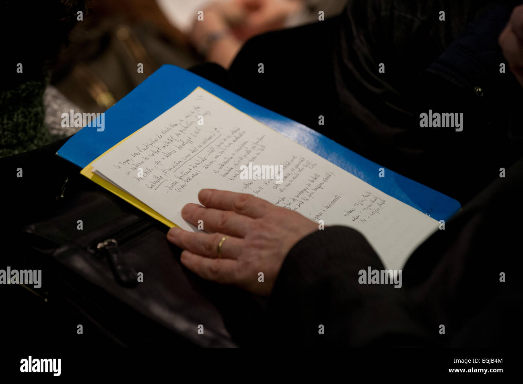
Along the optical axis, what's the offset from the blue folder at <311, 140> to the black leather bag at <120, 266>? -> -11.2 cm
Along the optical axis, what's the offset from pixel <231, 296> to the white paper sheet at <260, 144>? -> 8.6 cm
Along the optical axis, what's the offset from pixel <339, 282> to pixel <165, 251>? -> 6.0 cm
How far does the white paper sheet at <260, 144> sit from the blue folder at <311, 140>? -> 5.7 cm
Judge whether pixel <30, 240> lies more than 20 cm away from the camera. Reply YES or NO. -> YES
